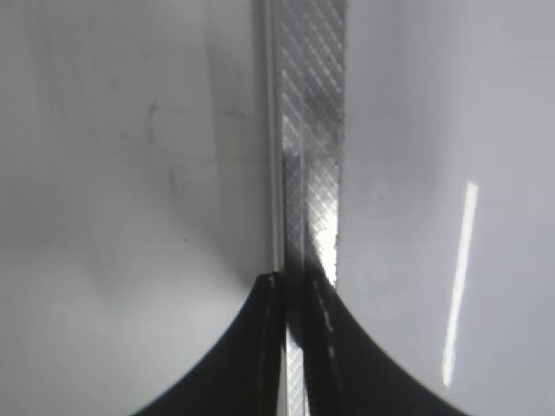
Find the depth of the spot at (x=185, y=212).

11.4 centimeters.

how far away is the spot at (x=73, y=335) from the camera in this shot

12.0 centimeters.

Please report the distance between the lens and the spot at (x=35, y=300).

11.4 centimeters.

